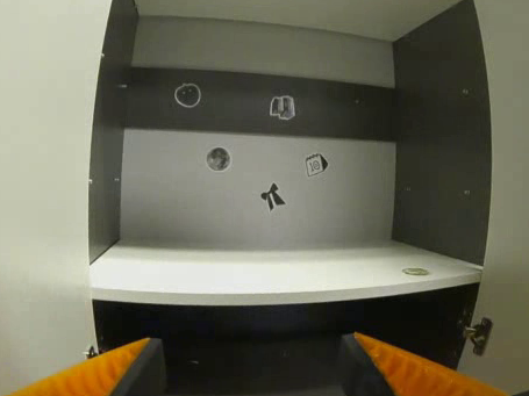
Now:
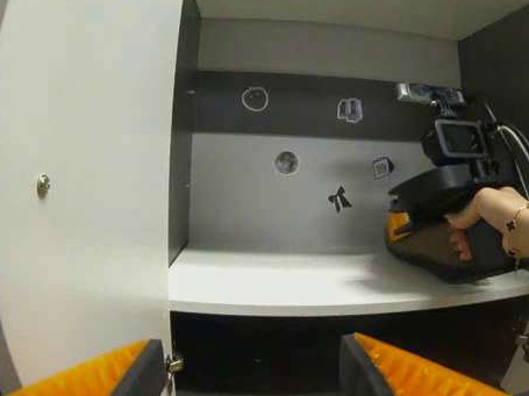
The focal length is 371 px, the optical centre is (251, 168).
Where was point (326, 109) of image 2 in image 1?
[258, 106]
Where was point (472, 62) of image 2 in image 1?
[406, 60]
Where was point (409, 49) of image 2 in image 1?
[344, 48]
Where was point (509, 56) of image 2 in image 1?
[442, 52]
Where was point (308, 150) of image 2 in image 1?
[240, 146]
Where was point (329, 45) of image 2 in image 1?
[263, 44]
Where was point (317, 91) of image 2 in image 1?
[250, 88]
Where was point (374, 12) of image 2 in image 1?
[309, 10]
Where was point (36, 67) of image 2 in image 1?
out of view
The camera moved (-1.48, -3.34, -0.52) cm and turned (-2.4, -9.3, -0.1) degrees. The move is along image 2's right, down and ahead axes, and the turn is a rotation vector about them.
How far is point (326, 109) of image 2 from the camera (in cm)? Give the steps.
Match in image 1: (258, 106)
Lens distortion: too large to triangulate
Depth by eye ≈ 63.0 cm
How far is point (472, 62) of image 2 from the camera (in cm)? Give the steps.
Match in image 1: (406, 60)
Lens distortion: too large to triangulate
Depth by eye ≈ 56.9 cm
